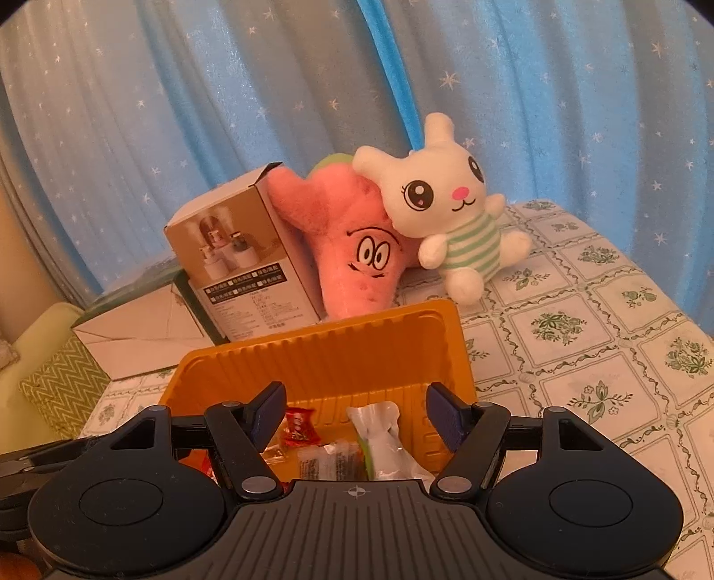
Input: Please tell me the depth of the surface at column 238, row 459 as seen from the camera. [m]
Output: The camera is 0.065m from the surface at column 238, row 459.
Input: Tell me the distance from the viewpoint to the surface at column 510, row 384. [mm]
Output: Looks like 243mm.
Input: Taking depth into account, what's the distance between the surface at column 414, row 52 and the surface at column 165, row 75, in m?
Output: Best guess: 0.543m.
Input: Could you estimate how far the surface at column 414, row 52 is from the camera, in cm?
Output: 37.0cm or so.
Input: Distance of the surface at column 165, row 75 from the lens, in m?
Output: That's 0.509m.
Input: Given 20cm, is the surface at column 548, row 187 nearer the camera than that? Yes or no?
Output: no
